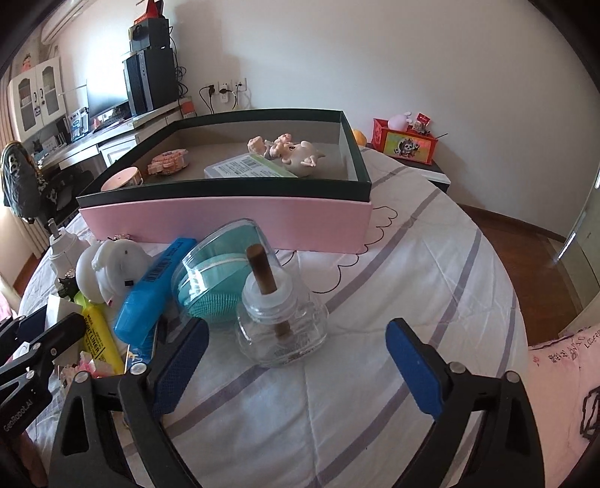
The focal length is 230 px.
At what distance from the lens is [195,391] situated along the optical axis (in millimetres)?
102

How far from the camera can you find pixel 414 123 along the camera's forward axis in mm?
1003

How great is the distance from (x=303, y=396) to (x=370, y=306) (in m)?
0.07

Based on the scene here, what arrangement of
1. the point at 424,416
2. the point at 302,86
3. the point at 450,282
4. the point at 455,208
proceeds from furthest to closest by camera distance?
1. the point at 302,86
2. the point at 455,208
3. the point at 450,282
4. the point at 424,416

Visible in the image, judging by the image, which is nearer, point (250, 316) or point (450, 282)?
point (250, 316)

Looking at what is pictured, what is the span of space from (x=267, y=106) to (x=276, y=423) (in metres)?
1.40

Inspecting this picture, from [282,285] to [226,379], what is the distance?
6.6cm

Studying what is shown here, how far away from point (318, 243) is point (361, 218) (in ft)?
0.12

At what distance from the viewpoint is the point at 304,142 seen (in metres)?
0.22

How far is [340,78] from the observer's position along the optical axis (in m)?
0.95

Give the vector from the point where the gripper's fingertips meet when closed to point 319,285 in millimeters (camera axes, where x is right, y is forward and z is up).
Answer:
(14, 21, 18)

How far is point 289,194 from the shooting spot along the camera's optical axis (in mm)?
140

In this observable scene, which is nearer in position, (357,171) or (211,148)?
(357,171)

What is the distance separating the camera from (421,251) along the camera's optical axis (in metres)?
0.17

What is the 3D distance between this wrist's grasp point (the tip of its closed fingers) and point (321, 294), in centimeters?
2.6

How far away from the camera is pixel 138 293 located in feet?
0.37

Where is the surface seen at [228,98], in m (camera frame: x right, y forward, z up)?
(-0.388, 1.067, 0.919)

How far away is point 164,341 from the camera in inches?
4.81

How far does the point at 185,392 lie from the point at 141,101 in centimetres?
134.2

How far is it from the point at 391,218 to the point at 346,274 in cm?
8.2

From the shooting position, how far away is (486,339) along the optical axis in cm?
11.0

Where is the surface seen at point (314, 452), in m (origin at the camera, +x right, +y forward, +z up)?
(0.009, 0.080, -0.093)

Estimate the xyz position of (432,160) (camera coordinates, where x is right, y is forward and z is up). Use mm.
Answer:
(796, 1087, 561)

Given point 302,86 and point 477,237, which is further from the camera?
point 302,86

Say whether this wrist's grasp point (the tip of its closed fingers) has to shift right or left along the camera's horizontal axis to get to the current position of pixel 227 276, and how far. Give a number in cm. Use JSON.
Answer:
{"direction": "left", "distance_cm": 3.5}

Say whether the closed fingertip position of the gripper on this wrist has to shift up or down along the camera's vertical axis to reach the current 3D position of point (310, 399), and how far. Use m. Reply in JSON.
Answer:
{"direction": "down", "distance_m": 0.035}

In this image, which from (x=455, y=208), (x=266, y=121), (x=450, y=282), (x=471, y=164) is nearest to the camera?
(x=450, y=282)
